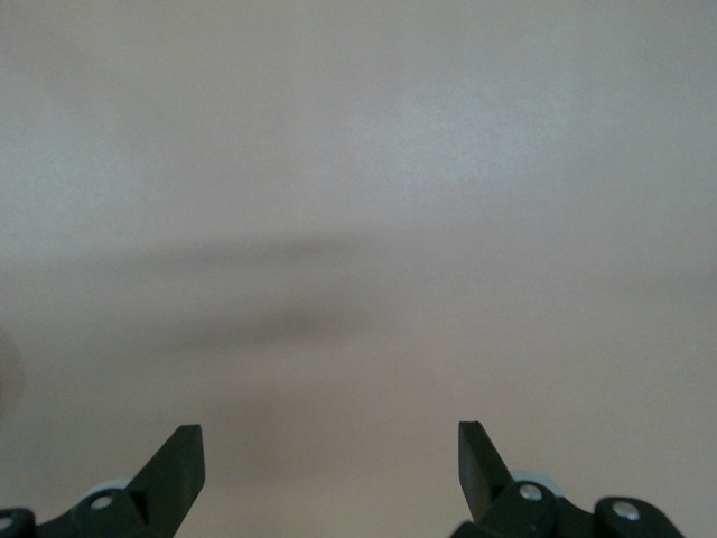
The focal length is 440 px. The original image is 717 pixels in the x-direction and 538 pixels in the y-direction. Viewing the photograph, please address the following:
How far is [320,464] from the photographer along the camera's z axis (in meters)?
0.610

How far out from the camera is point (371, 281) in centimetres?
55.6

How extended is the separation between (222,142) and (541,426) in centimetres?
55.9

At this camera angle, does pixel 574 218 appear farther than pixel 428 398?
No

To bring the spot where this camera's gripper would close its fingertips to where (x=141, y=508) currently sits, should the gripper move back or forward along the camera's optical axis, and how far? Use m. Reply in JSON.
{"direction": "back", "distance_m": 0.052}

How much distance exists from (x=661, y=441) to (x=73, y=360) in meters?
0.813

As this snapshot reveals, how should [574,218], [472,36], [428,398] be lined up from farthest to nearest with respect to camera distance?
[428,398], [574,218], [472,36]

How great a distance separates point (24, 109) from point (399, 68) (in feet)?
1.514

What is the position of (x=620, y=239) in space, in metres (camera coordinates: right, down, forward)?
(0.321, -0.039, 0.535)

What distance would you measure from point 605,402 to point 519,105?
0.404 metres

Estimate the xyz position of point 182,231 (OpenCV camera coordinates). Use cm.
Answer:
(-22.9, -5.0, 55.2)

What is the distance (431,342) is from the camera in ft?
1.868

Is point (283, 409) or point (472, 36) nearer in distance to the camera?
point (472, 36)

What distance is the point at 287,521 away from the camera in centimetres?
62.9

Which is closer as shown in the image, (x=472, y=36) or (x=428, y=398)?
(x=472, y=36)

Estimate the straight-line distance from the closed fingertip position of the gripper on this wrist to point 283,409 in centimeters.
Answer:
46.1

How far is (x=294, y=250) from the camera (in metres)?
0.552

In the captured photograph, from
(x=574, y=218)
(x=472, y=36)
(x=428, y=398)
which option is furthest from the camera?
(x=428, y=398)

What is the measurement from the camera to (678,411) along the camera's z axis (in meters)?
0.577

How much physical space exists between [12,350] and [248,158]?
42.5 cm

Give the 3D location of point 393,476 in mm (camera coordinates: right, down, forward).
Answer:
(46, 291, 610)

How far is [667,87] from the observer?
0.499 m

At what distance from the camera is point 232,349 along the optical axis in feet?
1.903

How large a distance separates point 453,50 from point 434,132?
0.307ft

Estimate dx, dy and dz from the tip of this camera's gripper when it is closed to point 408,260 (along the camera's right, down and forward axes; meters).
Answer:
(0.070, -0.073, 0.385)

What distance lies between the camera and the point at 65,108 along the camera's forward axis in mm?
527

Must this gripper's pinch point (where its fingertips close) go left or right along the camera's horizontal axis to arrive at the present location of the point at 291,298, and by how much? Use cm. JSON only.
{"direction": "left", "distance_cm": 7.9}
